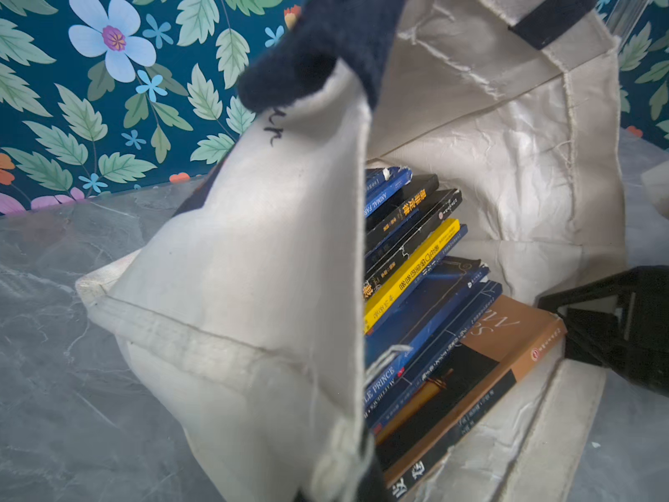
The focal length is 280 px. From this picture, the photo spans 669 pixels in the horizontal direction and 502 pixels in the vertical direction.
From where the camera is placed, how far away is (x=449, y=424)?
0.529 ft

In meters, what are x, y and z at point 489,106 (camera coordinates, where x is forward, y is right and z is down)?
(0.215, 0.122, -0.106)

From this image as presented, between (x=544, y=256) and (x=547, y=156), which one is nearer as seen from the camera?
(x=547, y=156)

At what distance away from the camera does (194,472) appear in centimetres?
22.6

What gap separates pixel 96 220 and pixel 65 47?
0.670 feet

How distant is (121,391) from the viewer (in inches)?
10.61

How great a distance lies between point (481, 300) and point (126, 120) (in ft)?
1.70

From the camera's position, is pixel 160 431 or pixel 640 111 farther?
pixel 640 111

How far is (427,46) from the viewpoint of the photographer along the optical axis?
0.15m

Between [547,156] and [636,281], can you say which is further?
[547,156]

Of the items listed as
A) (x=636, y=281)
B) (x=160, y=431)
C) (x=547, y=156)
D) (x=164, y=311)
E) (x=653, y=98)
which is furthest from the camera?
(x=653, y=98)

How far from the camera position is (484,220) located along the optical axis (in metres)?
0.28

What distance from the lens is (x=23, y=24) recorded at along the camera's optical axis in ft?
1.12

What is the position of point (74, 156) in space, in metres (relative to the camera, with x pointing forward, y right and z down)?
(0.445, -0.394, -0.134)

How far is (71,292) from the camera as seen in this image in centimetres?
34.8

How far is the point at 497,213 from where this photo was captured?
0.27m

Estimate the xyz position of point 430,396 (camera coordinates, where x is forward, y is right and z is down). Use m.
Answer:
(0.180, 0.063, 0.090)

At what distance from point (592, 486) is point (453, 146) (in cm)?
27.7

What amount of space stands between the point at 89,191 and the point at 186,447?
1.463 feet

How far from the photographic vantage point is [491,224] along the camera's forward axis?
273mm

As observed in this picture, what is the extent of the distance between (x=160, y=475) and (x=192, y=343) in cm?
20.8

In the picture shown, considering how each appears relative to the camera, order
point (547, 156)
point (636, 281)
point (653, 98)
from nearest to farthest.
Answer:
1. point (636, 281)
2. point (547, 156)
3. point (653, 98)

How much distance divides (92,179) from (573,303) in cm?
65.0
